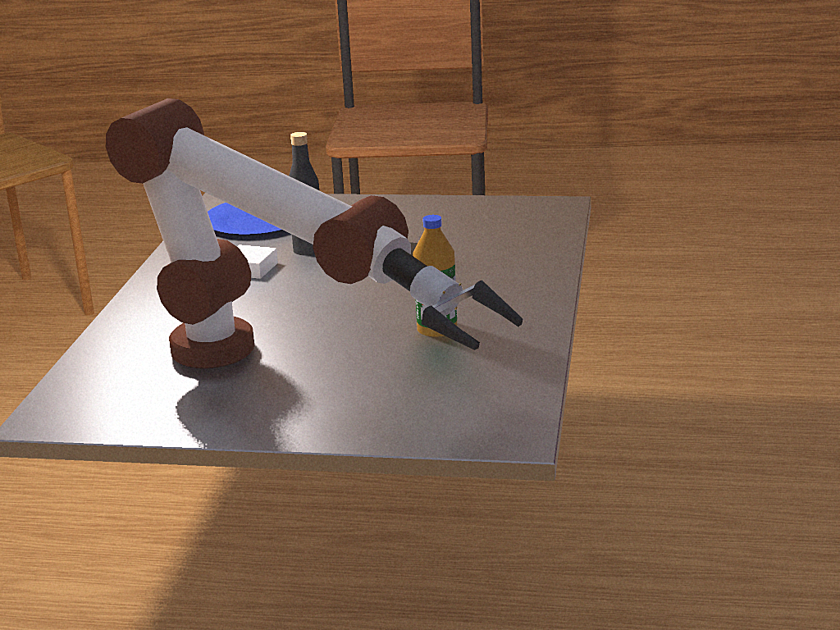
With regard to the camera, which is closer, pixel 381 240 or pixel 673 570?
pixel 381 240

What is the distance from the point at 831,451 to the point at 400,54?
1718 mm

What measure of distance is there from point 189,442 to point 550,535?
103.9cm

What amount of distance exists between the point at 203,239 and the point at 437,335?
16.35 inches

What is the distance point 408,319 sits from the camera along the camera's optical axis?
7.634 feet

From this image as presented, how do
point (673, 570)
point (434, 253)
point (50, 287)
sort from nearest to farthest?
1. point (434, 253)
2. point (673, 570)
3. point (50, 287)

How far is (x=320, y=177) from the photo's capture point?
489.5 centimetres

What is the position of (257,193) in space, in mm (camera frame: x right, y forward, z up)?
(-247, 2082, 185)

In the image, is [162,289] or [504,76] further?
[504,76]

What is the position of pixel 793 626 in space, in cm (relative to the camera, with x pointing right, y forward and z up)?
(67.9, 248.5, -56.6)

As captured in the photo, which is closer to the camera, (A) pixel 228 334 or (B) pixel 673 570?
(A) pixel 228 334

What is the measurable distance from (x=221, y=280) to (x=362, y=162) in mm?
2922

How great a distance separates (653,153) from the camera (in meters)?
4.961

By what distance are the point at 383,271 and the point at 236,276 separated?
26.8 centimetres

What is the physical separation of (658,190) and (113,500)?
7.675 ft

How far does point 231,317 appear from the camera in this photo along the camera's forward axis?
7.274 ft

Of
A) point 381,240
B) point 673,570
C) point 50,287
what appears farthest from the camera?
point 50,287

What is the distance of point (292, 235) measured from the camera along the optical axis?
2.615 m

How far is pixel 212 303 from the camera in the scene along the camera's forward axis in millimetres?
2146

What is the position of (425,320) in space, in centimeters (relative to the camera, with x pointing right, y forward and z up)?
(0.8, 196.6, -0.8)

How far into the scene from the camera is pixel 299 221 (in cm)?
208.0

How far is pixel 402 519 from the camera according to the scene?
2863mm

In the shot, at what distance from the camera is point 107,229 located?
14.827 feet
